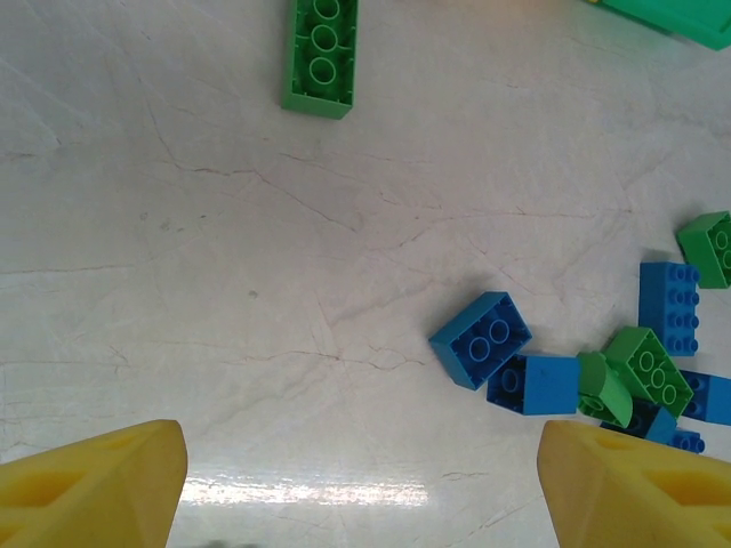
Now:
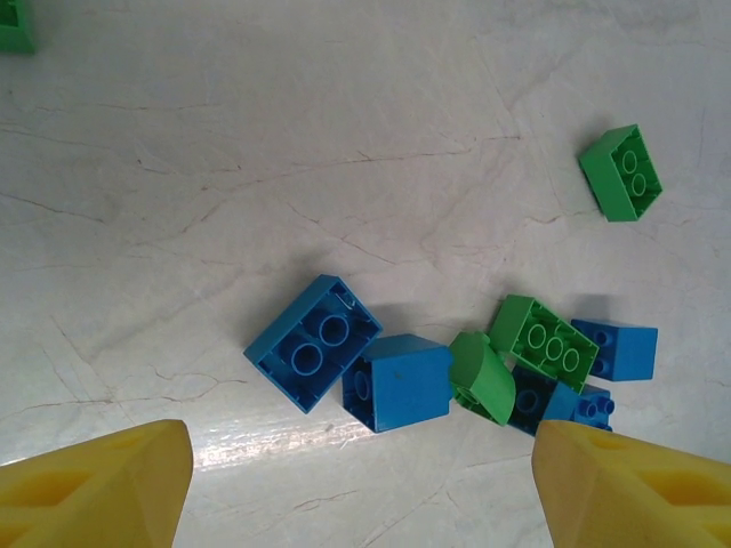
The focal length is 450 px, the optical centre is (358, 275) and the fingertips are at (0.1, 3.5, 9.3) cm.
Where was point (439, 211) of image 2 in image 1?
[568, 259]
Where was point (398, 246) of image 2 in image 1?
[537, 280]
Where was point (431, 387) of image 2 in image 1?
[564, 389]
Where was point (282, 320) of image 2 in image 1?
[460, 319]
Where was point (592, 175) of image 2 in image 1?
[687, 248]
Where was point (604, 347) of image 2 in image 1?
[697, 391]
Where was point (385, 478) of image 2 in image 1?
[510, 469]
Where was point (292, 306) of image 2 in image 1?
[466, 311]
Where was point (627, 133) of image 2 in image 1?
[720, 217]
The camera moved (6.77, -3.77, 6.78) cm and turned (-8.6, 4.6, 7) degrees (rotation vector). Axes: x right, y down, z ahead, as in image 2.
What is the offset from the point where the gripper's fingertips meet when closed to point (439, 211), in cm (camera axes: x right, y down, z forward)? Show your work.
Same point in image 1: (568, 259)
Lens distortion: small
Without the rotation = (568, 259) rotated by (8.6, -4.6, -7) degrees = (522, 169)
Shift in x = 522 - 439 = 83 px
Pixels from centre = 522 - 358 = 164 px
Depth = (focal length * move right - pixels from centre * move ahead) / shift = (450 * 6.77 - 164 * 6.78) / 83 = (3046.5 - 1111.92) / 83 = 1934.58 / 83 = 23.3 cm
Right of the camera = (x - centre x) * depth / focal length = (439 - 358) * 23.3 / 450 = 4.2 cm
Down from the camera = (y - centre y) * depth / focal length = (211 - 275) * 23.3 / 450 = -3.3 cm
Offset = (right, down, depth) - fingertips = (4.2, -3.3, 23.3) - (0.1, 3.5, 9.3) = (4.1, -6.8, 14.0) cm
Between the fingers? no
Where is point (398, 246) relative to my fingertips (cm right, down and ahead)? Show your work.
Same point in image 1: (537, 280)
Lens distortion: small
Without the rotation = (537, 280) rotated by (8.6, -4.6, -7) degrees = (494, 194)
Shift in x = 494 - 398 = 96 px
Pixels from centre = 494 - 358 = 136 px
Depth = (focal length * move right - pixels from centre * move ahead) / shift = (450 * 6.77 - 136 * 6.78) / 96 = (3046.5 - 922.08) / 96 = 2124.42 / 96 = 22.1 cm
Right of the camera = (x - centre x) * depth / focal length = (398 - 358) * 22.1 / 450 = 2.0 cm
Down from the camera = (y - centre y) * depth / focal length = (246 - 275) * 22.1 / 450 = -1.4 cm
Offset = (right, down, depth) - fingertips = (2.0, -1.4, 22.1) - (0.1, 3.5, 9.3) = (1.9, -4.9, 12.8) cm
Between the fingers? no
